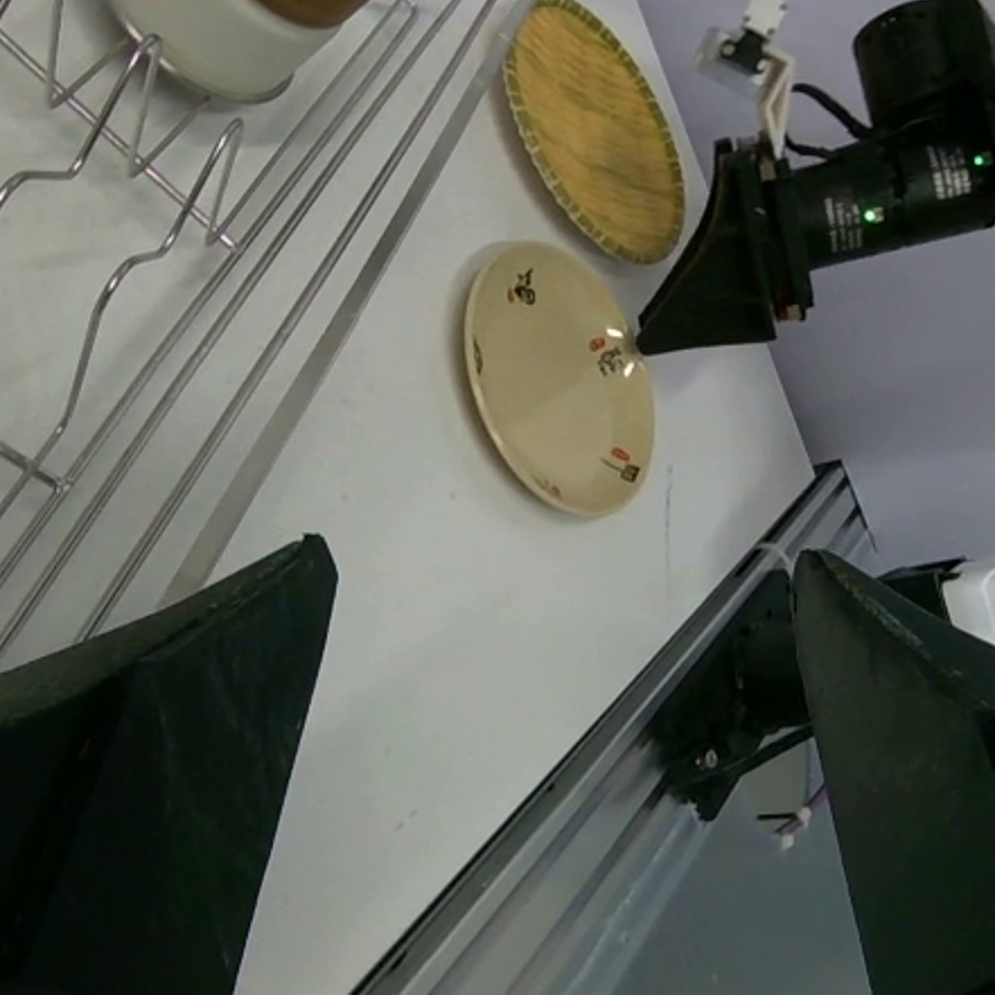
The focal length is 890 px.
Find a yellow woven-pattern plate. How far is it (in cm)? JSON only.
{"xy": [594, 131], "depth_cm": 57.2}
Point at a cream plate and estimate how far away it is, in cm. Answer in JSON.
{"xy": [556, 368], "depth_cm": 48.9}
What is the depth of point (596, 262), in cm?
54.8
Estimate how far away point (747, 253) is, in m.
0.464
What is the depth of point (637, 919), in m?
0.436
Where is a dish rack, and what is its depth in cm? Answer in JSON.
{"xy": [89, 391], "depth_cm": 28.7}
